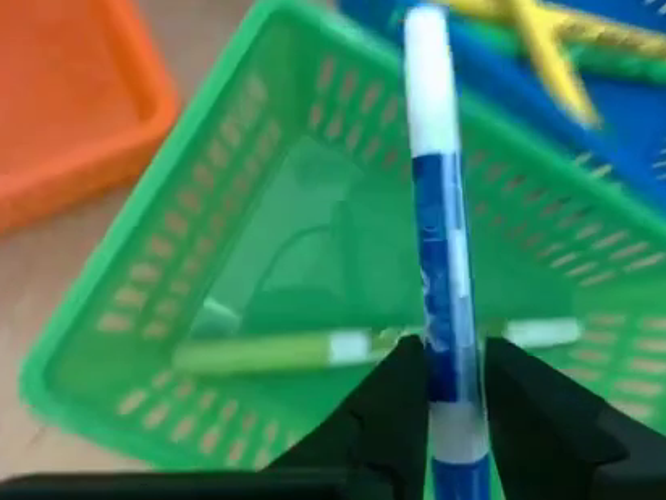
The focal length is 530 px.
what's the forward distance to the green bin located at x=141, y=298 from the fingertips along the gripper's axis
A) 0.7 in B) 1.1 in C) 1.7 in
B
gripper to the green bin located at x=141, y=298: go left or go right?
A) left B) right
A
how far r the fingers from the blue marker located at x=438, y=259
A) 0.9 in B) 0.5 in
A
